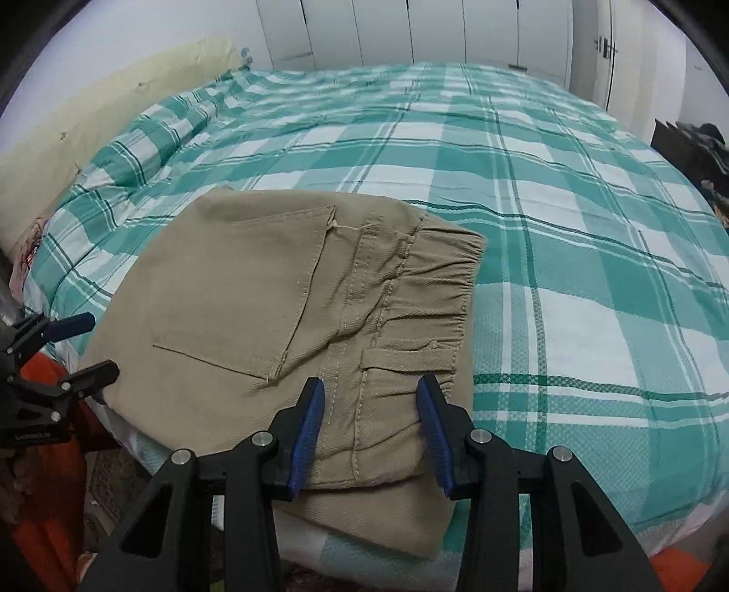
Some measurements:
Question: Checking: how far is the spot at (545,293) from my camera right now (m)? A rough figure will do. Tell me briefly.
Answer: Seen from the camera, the spot at (545,293) lies at a depth of 0.18 meters.

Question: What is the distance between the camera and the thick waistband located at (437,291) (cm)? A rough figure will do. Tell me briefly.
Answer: The distance from the camera to the thick waistband located at (437,291) is 14 centimeters.

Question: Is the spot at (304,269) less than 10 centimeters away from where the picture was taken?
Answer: nope

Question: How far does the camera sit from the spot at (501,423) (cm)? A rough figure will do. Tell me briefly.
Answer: From the viewpoint of this photo, the spot at (501,423) is 13 centimeters away.

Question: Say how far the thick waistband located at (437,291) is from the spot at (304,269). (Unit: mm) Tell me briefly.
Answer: The distance from the thick waistband located at (437,291) to the spot at (304,269) is 78 millimeters.

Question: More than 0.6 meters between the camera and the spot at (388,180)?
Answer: nope

